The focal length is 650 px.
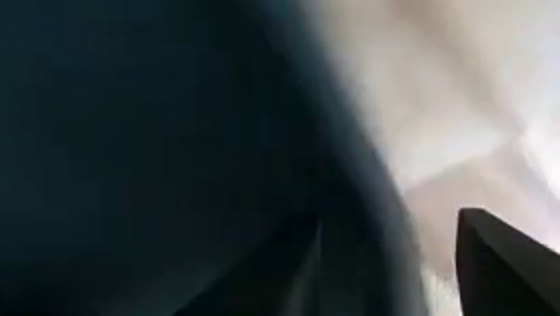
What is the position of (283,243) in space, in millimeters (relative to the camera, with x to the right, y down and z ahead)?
(1, 12, 90)

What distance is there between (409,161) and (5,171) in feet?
0.266

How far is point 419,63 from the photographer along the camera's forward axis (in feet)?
0.385

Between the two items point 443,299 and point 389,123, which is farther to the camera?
point 443,299

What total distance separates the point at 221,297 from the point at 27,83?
2.47 inches

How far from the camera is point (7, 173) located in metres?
0.131

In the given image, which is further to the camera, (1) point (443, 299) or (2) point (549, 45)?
(1) point (443, 299)

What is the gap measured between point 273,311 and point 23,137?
7.5 centimetres

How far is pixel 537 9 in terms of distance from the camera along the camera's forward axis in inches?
4.25

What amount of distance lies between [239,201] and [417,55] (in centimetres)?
4.8

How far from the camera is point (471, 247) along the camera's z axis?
0.095m

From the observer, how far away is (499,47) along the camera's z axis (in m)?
0.115

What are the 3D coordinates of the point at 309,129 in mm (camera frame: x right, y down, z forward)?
(6, -6, 123)

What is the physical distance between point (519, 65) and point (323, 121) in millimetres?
38

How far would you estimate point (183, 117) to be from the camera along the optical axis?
0.122 meters

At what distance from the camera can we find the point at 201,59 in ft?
0.369

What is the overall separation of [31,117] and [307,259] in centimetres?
6.4

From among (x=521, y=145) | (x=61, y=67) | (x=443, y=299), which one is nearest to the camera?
(x=61, y=67)

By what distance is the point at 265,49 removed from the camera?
0.111 meters

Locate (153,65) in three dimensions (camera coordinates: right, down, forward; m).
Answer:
(-0.022, -0.016, 0.113)

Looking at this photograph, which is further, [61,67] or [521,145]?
[521,145]

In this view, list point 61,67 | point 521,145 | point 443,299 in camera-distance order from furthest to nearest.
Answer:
point 443,299, point 521,145, point 61,67

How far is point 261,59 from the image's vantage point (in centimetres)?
11.3
